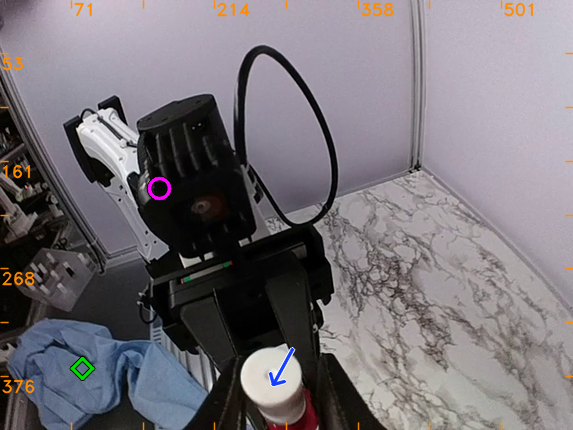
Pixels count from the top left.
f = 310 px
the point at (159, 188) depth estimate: 9.4 cm
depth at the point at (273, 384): 6.5 cm
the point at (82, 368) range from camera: 49.8 cm
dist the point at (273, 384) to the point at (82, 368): 66.0 cm
